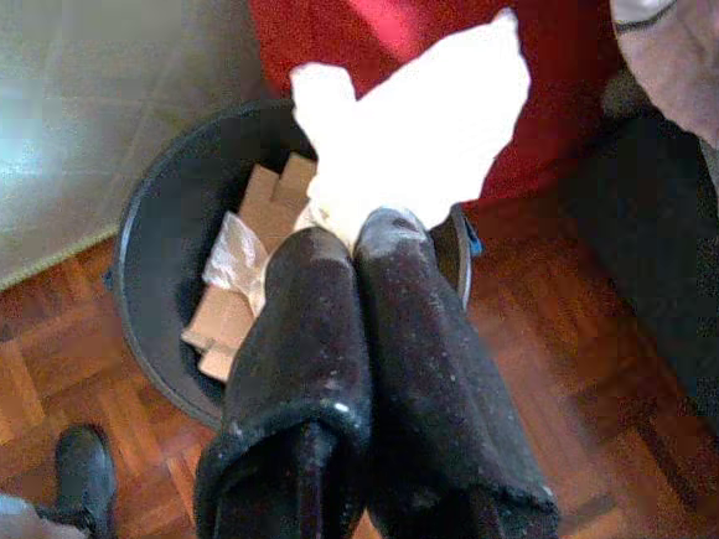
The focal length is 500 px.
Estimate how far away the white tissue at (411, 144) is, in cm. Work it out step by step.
Real span ~ 3.7 cm
Edge pixels: (393, 75), (434, 226)
Apparent span = sqrt((434 - 393)**2 + (226 - 75)**2) = 156 px
Depth = focal length * real span / apparent span = 500 * 3.7 / 156 = 11.9 cm
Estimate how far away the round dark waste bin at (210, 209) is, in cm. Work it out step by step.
Real span ~ 23.4 cm
Edge pixels: (150, 378), (248, 105)
Apparent span = sqrt((248 - 150)**2 + (378 - 105)**2) = 290 px
Depth = focal length * real span / apparent span = 500 * 23.4 / 290 = 40.3 cm
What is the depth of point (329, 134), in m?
0.10
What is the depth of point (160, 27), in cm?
40.4
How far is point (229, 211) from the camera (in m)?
0.50
